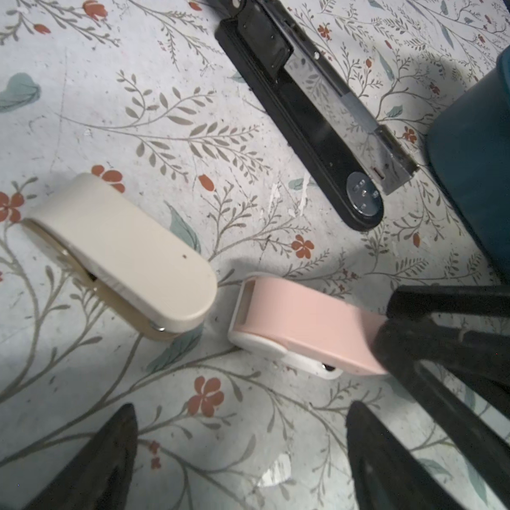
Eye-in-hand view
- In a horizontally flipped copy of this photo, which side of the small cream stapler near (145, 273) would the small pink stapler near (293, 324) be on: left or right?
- Left.
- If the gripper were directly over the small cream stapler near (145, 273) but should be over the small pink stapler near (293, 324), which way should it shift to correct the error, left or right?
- Right.
